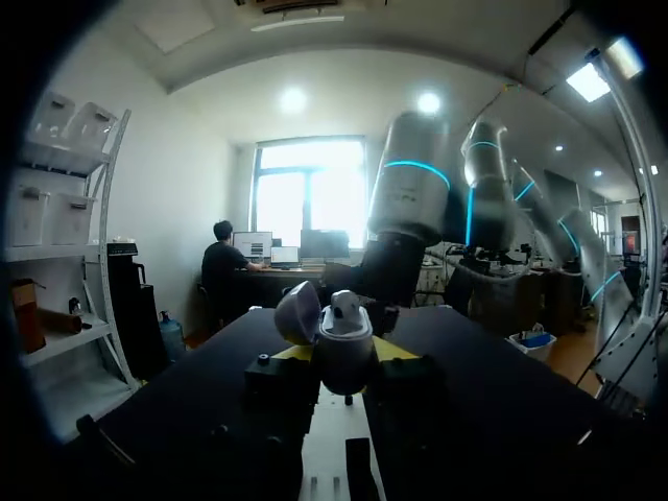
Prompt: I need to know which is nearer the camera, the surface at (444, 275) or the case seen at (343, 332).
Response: the case seen at (343, 332)

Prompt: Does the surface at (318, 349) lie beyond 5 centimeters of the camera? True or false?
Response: true

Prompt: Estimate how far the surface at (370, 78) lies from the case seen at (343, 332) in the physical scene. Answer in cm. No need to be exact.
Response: 241 centimeters

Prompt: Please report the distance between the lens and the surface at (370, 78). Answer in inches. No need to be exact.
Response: 66 inches

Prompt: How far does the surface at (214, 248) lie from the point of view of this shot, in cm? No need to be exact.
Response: 180 centimeters

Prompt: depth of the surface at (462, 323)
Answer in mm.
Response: 520 millimeters

